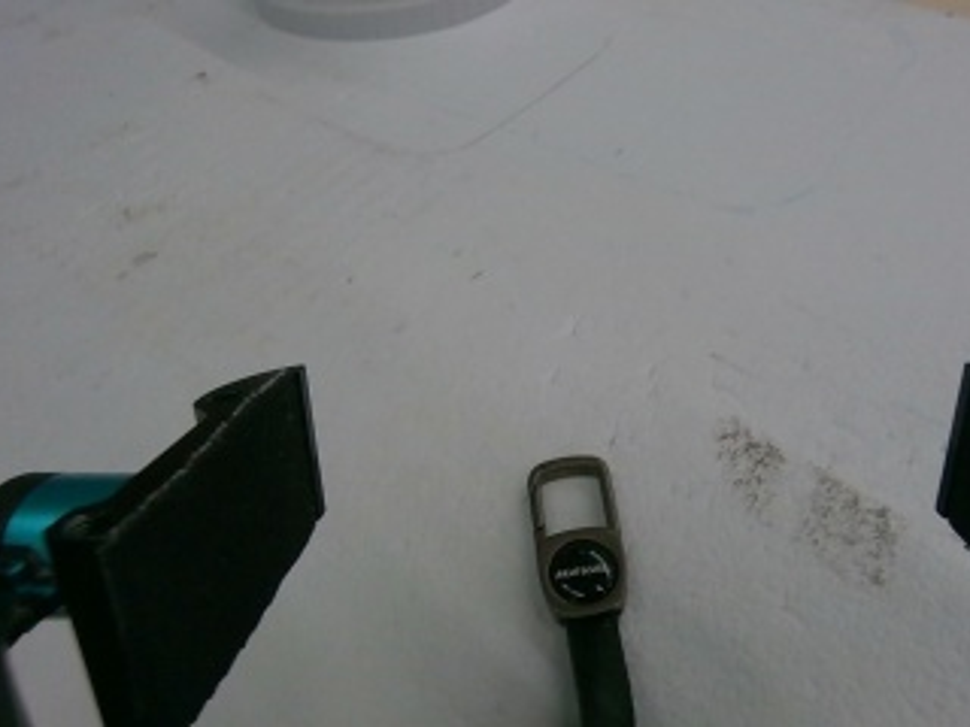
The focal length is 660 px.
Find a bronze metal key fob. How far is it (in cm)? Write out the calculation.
Pixel: (577, 552)
Endpoints: (548, 598), (626, 588)
Apparent span = sqrt((626 - 548)^2 + (598 - 588)^2) = 79 px
Actual span ≈ 1.8 cm
Distance = focal length * actual span / apparent span = 660 * 1.8 / 79 = 15.0 cm
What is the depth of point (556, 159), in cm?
27.1
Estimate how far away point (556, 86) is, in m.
0.308
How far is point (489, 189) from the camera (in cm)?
26.0
